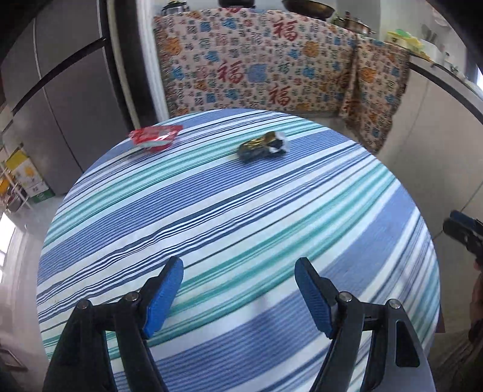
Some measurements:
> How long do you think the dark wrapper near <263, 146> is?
0.08 metres.
